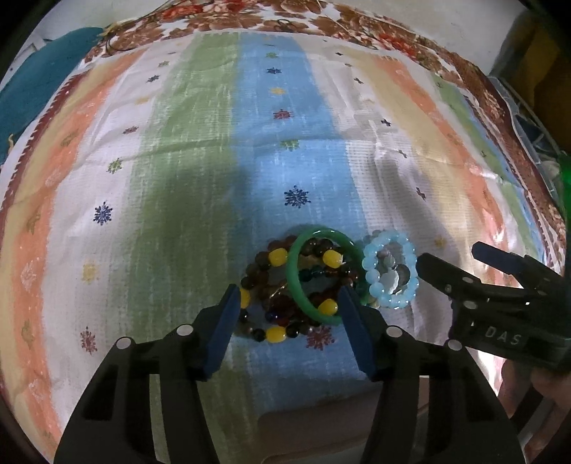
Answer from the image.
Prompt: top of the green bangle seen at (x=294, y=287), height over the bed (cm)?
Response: 2.3

